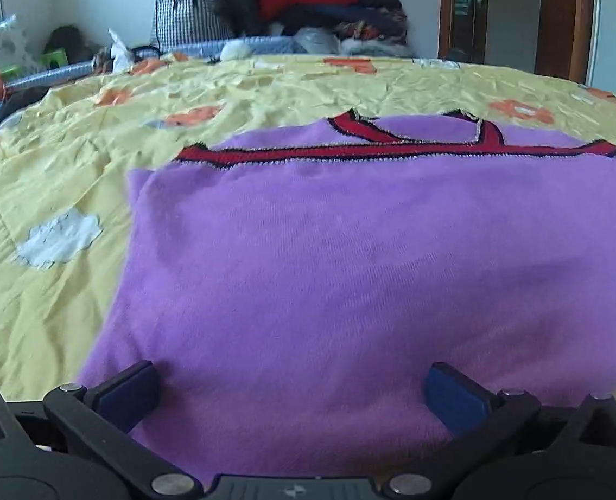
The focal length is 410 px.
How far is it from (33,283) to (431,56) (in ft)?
8.743

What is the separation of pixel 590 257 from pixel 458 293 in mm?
97

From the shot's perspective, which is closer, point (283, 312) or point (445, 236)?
point (283, 312)

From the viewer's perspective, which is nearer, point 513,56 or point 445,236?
point 445,236

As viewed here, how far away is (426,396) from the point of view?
13.2 centimetres

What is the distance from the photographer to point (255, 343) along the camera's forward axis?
0.150 meters

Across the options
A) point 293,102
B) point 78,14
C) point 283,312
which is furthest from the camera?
point 78,14

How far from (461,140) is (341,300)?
26.1 centimetres

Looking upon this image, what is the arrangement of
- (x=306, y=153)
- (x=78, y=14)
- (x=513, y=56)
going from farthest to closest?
(x=513, y=56) → (x=78, y=14) → (x=306, y=153)

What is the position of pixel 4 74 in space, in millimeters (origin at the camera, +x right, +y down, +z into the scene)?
(-1610, -985, 1568)

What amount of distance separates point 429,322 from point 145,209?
0.555ft

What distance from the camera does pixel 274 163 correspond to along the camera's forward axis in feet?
0.922

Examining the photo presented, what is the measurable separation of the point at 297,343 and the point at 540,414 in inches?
3.64

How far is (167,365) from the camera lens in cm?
14.1

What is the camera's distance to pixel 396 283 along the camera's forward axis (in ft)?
0.590

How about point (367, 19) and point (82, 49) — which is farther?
point (82, 49)

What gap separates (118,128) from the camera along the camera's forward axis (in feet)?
1.343

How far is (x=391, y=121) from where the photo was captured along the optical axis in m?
0.357

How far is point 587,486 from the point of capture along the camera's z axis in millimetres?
50

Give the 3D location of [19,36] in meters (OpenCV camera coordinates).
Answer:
(-1.693, -1.321, 1.706)

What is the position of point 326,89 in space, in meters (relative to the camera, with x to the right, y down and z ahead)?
(0.027, -0.216, 0.515)

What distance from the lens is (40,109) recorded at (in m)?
0.493

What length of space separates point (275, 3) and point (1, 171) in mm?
1893
